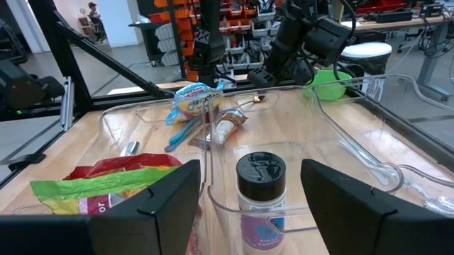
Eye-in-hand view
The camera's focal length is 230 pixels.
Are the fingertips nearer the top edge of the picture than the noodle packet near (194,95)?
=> No
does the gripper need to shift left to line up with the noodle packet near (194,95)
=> Yes
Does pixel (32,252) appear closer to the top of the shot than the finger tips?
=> No
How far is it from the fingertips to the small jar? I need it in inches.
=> Approx. 3.9 inches
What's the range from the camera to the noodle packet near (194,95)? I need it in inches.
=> Approx. 19.8 inches
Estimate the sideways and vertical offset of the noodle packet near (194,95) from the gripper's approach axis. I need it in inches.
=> Left by 3.3 inches, down by 2.0 inches
